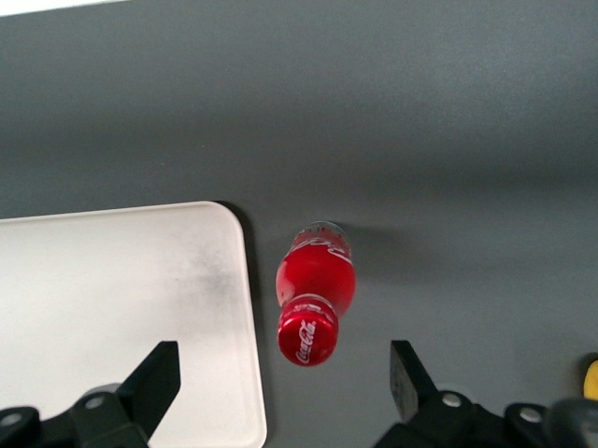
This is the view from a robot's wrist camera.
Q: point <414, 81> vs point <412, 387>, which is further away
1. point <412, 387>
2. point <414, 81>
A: 2
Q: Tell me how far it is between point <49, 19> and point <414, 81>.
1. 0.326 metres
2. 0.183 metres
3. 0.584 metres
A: 1
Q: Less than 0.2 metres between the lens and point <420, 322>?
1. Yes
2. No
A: 2
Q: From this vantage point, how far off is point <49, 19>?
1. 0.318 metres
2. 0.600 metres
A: 1
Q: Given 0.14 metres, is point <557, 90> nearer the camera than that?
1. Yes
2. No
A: 2
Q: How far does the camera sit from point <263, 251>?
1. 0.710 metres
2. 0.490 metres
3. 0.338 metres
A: 3
